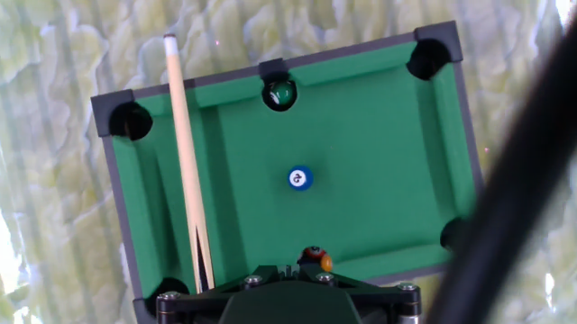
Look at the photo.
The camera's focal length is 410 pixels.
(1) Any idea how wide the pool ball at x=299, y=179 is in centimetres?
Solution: 2.3 cm.
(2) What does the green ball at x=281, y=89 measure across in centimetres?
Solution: 2.3 cm.
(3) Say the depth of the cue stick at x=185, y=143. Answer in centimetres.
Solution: 36.3 cm.
